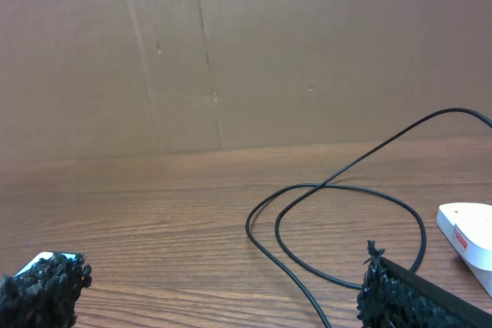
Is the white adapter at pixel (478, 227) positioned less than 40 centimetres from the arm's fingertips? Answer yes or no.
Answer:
yes
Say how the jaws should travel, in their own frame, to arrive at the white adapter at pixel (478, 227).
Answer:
right by 22.7 centimetres, down by 9.0 centimetres, forward by 14.4 centimetres
